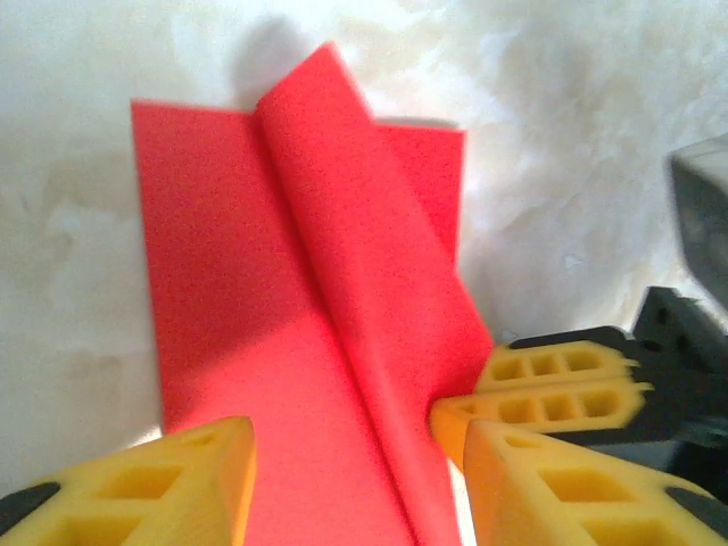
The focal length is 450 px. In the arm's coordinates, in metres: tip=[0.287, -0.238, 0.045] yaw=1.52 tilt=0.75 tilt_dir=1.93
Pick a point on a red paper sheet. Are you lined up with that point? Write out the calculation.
Red paper sheet: at (248, 346)
Going straight down, the gripper lands at: (281, 390)
Offset right in the image ≈ -0.009 m
Offset up in the image ≈ 0.014 m
Image right, in the arm's axes = (cos(yaw), sin(yaw)) = (cos(1.52), sin(1.52)) = (0.051, 0.999)
Image up, in the arm's axes = (-sin(yaw), cos(yaw)) = (-0.999, 0.051)
Move = offset right · image right + offset up · image up = -0.009 · (0.051, 0.999) + 0.014 · (-0.999, 0.051) = (-0.014, -0.008) m
Target = tip + move = (0.287, -0.238) + (-0.014, -0.008) = (0.273, -0.246) m
Distance to move = √((-0.014)² + (-0.008)²) = 0.016 m
Lined up (within 0.02 m)? 0.016 < 0.02, so yes
